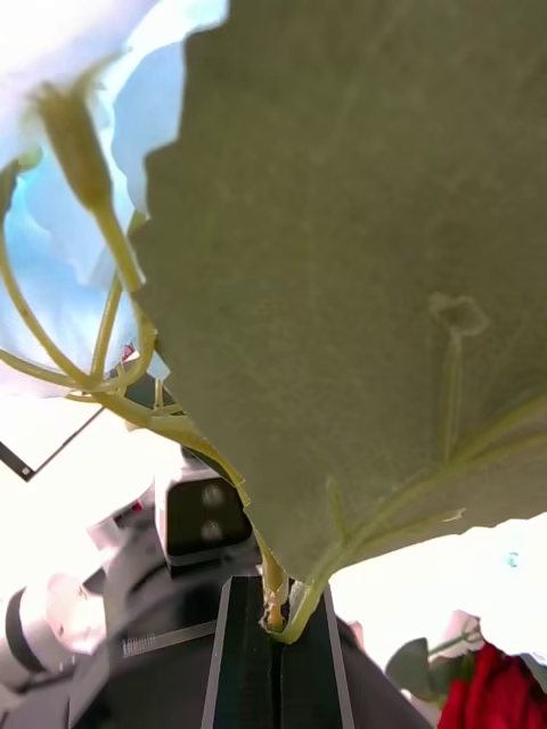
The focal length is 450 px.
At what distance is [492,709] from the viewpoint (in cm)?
28.1

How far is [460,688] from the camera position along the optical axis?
298mm

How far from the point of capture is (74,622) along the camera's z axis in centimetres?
34.9

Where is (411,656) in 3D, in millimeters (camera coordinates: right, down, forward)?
(117, 237, 360)

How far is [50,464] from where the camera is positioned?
1.749 m

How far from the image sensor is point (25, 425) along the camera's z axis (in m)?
1.730

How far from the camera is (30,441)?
1730mm

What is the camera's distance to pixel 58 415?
1.811 meters

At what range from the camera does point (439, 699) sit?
1.108 feet

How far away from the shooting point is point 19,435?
1.712m
